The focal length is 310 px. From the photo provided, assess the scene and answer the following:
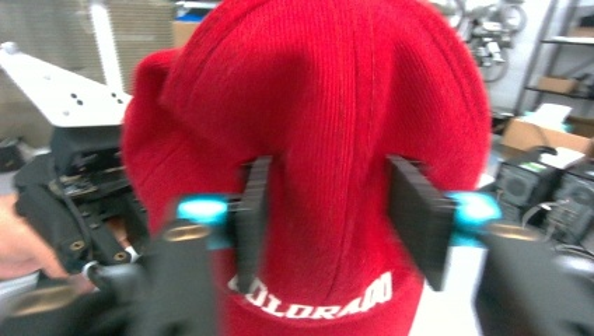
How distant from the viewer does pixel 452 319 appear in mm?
304

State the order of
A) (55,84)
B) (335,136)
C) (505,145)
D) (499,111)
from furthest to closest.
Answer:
(499,111) > (505,145) > (55,84) > (335,136)

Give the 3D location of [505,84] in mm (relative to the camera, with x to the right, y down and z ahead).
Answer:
(2014, -802, 2923)

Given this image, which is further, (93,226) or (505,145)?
(505,145)

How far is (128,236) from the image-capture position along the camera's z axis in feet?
0.737

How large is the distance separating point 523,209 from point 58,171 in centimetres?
171.1

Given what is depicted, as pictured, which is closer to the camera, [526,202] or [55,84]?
[55,84]

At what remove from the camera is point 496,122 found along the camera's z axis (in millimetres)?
2804

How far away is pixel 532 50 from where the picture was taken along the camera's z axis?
2678mm

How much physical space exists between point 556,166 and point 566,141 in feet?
2.863

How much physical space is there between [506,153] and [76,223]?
9.225ft

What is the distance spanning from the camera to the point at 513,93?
2.867 metres

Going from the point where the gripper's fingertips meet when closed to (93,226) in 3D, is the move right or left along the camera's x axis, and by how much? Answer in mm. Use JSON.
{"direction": "left", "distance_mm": 132}

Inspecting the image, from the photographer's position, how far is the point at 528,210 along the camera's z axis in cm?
138.8

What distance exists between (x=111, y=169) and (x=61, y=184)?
0.096 feet

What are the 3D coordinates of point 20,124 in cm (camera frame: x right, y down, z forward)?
(-197.2, -31.2, 215.7)

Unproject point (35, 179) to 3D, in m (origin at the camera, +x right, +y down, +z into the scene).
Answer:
(-0.159, 0.008, 0.184)

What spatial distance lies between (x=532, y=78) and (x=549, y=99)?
27.7 centimetres

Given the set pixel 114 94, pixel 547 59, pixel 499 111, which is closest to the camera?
pixel 114 94

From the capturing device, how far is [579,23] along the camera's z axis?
2.361 meters

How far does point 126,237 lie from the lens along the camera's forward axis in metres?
0.226

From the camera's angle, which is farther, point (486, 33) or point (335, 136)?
point (486, 33)

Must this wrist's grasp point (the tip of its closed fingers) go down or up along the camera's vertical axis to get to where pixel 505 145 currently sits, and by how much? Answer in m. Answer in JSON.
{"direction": "up", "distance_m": 0.186}

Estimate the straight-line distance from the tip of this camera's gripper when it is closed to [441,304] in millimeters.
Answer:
286

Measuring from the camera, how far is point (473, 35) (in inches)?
107.33

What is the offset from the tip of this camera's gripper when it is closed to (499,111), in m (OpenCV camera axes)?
(1.970, -0.557, 2.842)

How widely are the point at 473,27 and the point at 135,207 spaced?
10.808ft
